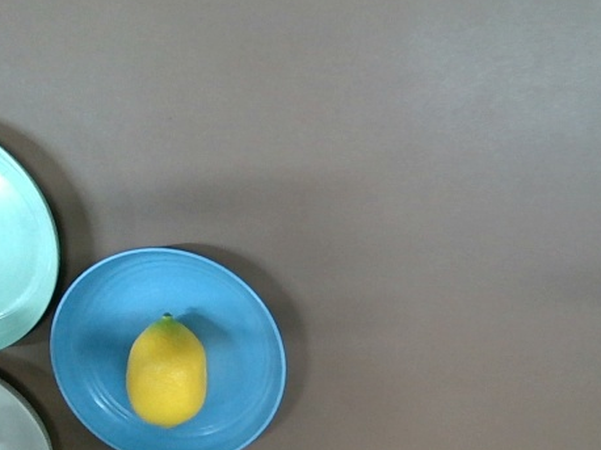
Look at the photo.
Prompt: If the photo were rotated 180 degrees, which side would the lemon end up on, right or left?
A: left
B: right
Response: B: right

Prompt: If something struck the lemon on its right as seen in the photo, would the lemon move toward the edge or the middle of the frame?
A: the middle
B: the edge
Response: B: the edge

